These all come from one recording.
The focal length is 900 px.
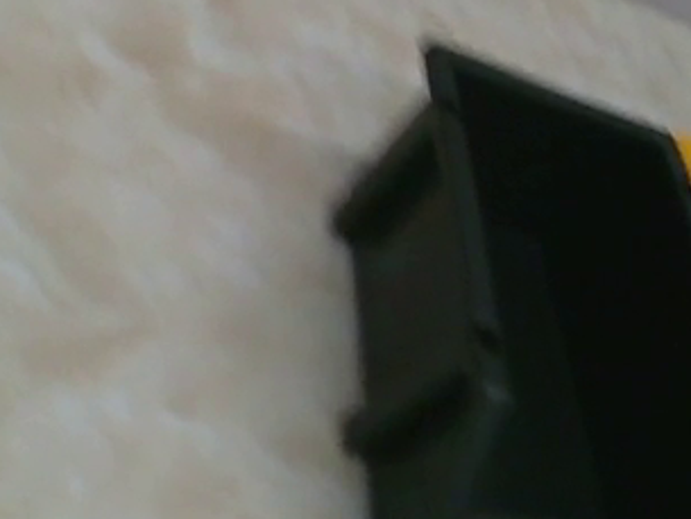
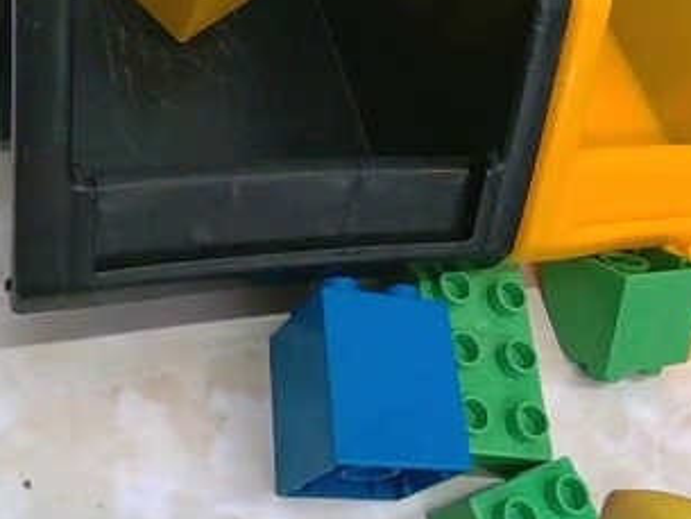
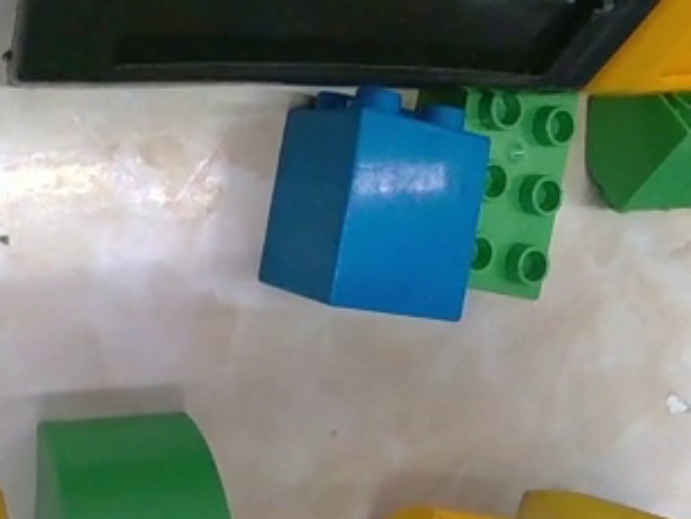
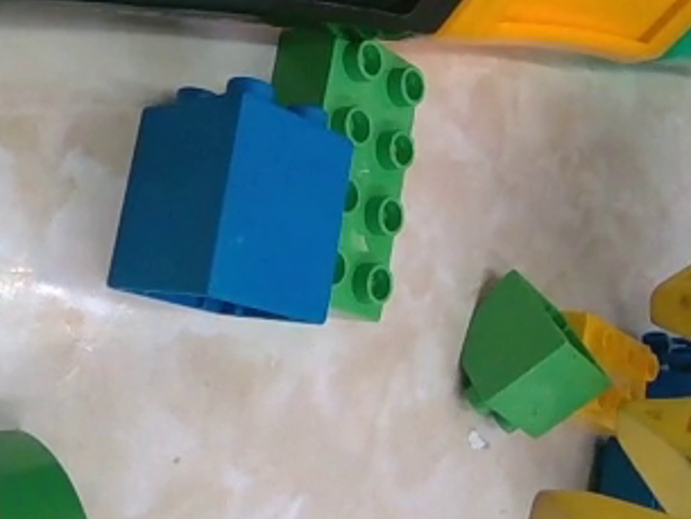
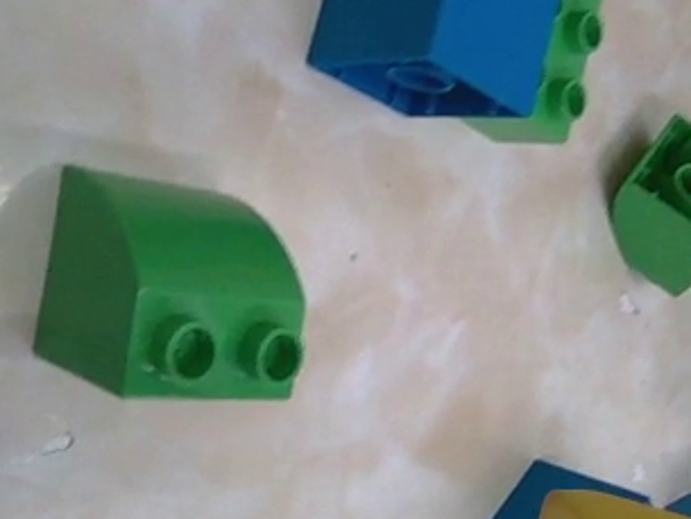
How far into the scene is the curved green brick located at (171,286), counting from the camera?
0.124 m.
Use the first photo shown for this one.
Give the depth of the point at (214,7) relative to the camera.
0.397 m.
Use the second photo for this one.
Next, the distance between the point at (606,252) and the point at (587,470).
0.061 m.
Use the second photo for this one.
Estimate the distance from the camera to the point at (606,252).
0.262 m.
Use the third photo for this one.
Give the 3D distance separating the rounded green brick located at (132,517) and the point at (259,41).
0.089 m.
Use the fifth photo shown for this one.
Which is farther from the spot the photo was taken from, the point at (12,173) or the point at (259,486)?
The point at (259,486).
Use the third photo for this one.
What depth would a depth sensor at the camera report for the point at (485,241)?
0.199 m.
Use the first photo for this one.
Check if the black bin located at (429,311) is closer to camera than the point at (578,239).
Yes.
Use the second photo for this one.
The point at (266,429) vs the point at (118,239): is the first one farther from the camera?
Yes.
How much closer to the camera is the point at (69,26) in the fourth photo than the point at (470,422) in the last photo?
0.055 m.
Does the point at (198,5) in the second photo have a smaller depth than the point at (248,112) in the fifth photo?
No.
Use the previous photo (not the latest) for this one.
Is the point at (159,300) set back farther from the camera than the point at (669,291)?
No.
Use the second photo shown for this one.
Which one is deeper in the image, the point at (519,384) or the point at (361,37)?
The point at (361,37).
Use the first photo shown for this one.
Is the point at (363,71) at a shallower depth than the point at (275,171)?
No.
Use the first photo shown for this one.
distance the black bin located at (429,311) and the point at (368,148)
0.129 m.
